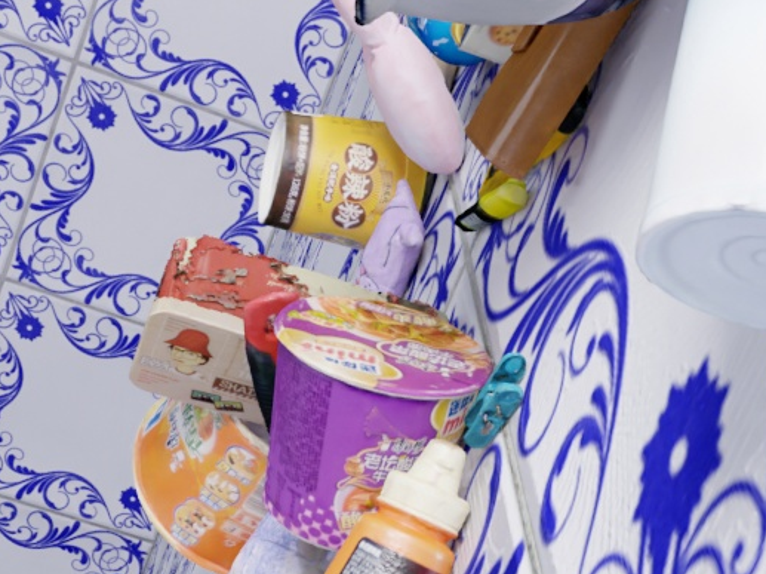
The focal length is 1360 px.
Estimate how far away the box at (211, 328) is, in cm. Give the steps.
Edge pixels: (198, 237), (382, 298)
Physical size ~ 11.2 cm
Size in the image = sqrt((382 - 198)**2 + (298 - 237)**2) = 194 px
Depth = focal length * physical size / size in the image = 1360 * 11.2 / 194 = 78.5 cm
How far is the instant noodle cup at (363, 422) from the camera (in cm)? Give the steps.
Edge pixels: (334, 296), (334, 549)
Physical size ~ 12.6 cm
Size in the image = 549 - 296 = 253 px
Depth = focal length * physical size / size in the image = 1360 * 12.6 / 253 = 67.7 cm
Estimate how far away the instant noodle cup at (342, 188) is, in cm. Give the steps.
Edge pixels: (260, 179), (426, 179)
Physical size ~ 13.3 cm
Size in the image = 426 - 260 = 166 px
Depth = focal length * physical size / size in the image = 1360 * 13.3 / 166 = 109.0 cm
